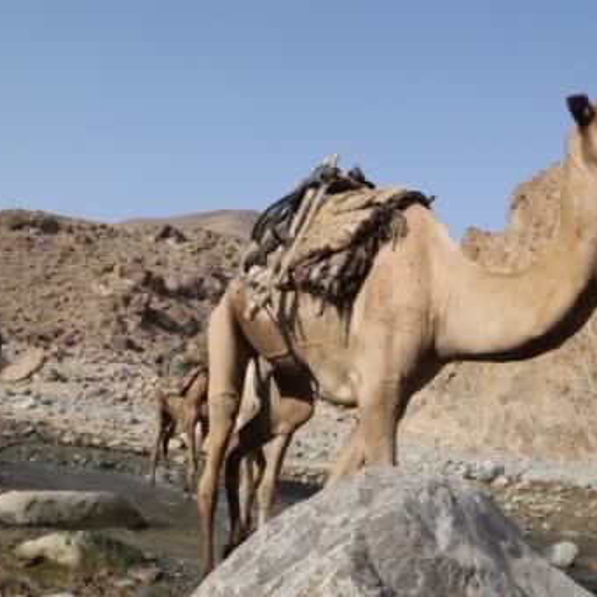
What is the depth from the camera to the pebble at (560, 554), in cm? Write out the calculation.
Edge pixels: (544, 553), (579, 553)
Real size across the view ≈ 30.8 cm
Apparent size = 579 - 544 = 35 px
Focal length ≈ 910 px
Distance from the camera = focal length × real size / apparent size = 910 × 30.8 / 35 = 800.8 cm
